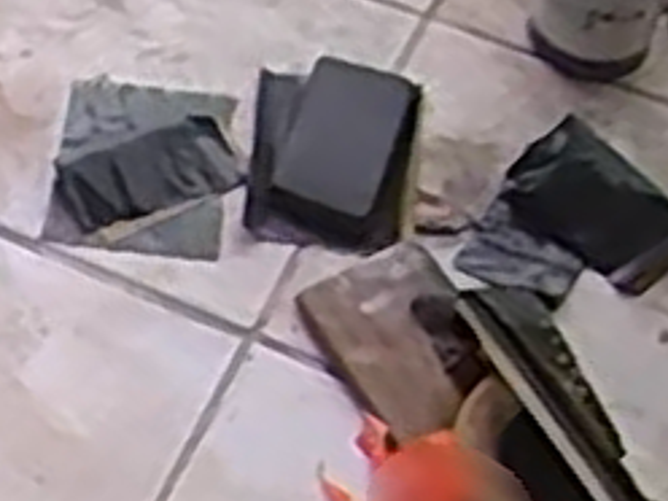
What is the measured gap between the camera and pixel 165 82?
1192mm

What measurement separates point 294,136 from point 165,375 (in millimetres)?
219

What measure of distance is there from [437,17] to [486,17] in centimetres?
3.7

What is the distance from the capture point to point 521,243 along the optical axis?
1.109m

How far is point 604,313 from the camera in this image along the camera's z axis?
109.2cm

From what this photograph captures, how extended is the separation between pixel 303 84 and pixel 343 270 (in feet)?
0.554

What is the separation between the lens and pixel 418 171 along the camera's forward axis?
114.7 cm

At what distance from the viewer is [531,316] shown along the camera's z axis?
1075 millimetres

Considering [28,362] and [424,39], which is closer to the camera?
[28,362]

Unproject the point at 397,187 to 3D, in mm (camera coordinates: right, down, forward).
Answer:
(42, -43, 1133)

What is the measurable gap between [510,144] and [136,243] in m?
0.263

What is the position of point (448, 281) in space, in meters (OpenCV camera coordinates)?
(0.072, 0.020, 1.087)

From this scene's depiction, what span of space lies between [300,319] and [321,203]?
10.0cm

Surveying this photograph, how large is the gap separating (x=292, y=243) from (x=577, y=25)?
26.3 centimetres

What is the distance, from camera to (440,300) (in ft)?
3.440

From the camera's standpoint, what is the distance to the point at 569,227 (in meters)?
1.118

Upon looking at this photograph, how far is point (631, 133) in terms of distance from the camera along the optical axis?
1.184 meters

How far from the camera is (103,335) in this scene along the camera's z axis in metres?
1.059

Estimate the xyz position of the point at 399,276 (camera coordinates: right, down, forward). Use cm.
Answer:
(4.2, 1.6, 108.3)
